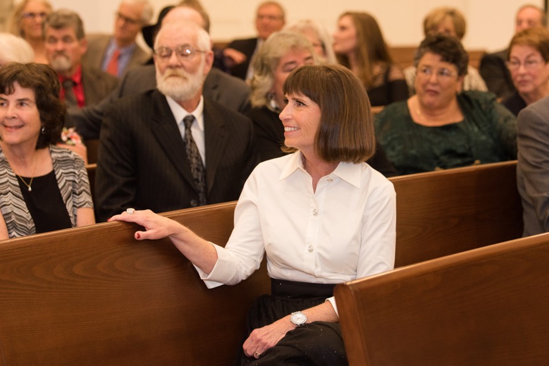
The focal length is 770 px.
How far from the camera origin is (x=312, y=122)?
232 cm

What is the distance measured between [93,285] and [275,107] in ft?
5.39

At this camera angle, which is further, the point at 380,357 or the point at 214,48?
the point at 214,48

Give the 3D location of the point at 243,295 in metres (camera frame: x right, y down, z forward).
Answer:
(-0.10, 0.37, 2.51)

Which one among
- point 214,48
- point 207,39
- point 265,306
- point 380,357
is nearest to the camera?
point 380,357

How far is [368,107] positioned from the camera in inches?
93.3

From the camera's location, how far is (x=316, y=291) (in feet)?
7.63

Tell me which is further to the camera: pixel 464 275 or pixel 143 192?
pixel 143 192

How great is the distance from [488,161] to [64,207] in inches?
83.0

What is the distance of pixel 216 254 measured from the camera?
2273 millimetres

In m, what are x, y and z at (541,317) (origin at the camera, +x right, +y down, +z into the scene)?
(0.70, 0.35, 2.02)

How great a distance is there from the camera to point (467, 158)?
3863 millimetres

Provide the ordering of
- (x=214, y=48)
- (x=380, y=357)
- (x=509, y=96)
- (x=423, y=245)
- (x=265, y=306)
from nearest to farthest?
(x=380, y=357), (x=265, y=306), (x=423, y=245), (x=509, y=96), (x=214, y=48)

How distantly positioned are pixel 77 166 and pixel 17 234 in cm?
36

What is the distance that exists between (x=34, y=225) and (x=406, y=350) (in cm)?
155

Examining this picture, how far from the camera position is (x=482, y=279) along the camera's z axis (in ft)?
6.28

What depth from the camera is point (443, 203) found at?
10.2 ft

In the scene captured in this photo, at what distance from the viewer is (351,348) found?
174cm

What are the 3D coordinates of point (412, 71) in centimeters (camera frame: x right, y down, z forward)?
(91, -74, 508)

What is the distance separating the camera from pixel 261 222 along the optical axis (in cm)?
236

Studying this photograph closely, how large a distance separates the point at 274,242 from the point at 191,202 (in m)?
0.91

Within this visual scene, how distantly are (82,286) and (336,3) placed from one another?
7.32 metres

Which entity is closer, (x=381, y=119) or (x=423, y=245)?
(x=423, y=245)
